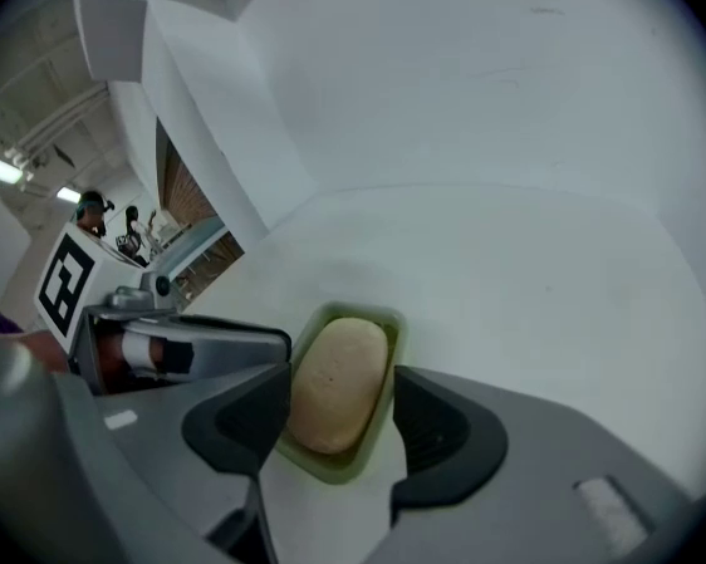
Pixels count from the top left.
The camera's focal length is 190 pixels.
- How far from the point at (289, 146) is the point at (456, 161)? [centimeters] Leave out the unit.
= 40.4
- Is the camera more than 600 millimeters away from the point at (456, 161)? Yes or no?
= No
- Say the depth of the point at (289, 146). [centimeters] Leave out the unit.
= 41.7
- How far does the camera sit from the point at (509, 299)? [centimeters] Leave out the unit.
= 15.0
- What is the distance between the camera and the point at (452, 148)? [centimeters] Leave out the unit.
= 26.6
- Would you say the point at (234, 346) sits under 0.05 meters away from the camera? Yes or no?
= No
